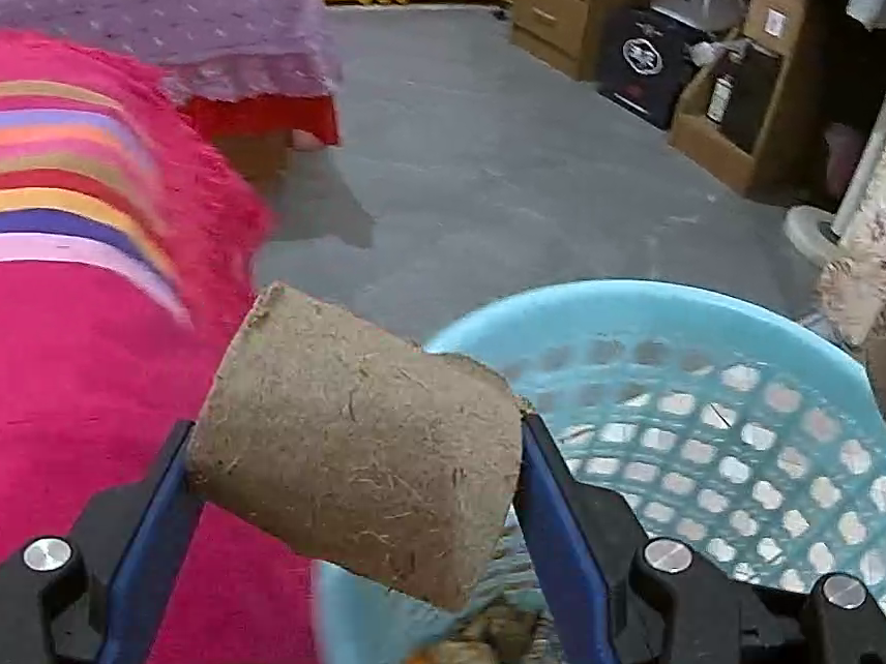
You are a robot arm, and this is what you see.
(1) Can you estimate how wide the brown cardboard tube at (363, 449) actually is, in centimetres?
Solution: 5.5
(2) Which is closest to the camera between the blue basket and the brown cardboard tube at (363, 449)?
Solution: brown cardboard tube
